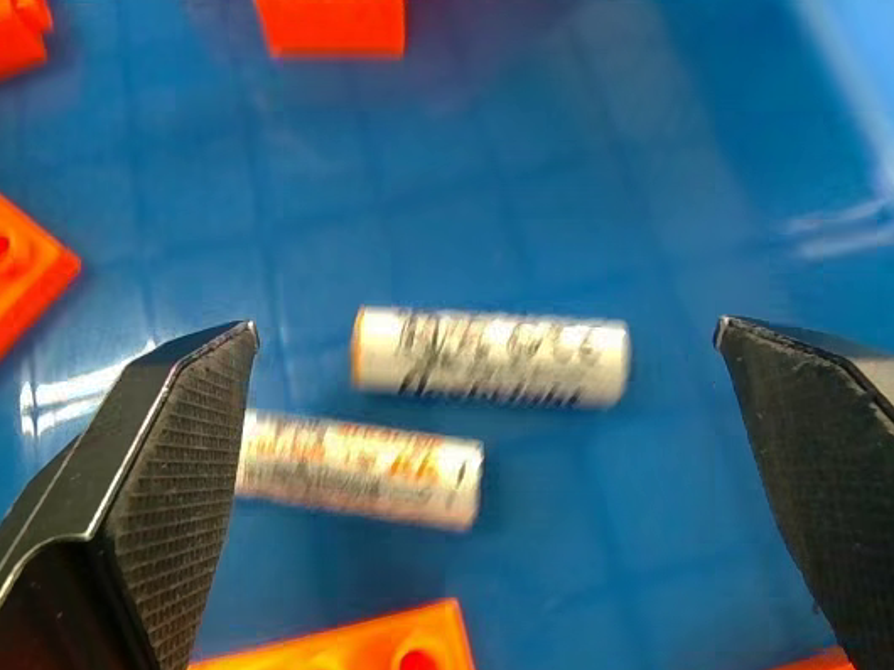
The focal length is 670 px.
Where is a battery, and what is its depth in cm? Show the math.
Location: (498, 358)
Edge pixels: (351, 349), (629, 366)
Span in the image = √((629 - 351)² + (366 - 349)²) = 279 px
Physical span ≈ 4.9 cm
Distance = focal length · physical span / span in the image = 670 · 4.9 / 279 = 11.8 cm
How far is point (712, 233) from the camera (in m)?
0.133
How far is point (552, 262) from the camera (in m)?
0.132
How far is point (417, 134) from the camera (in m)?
0.144
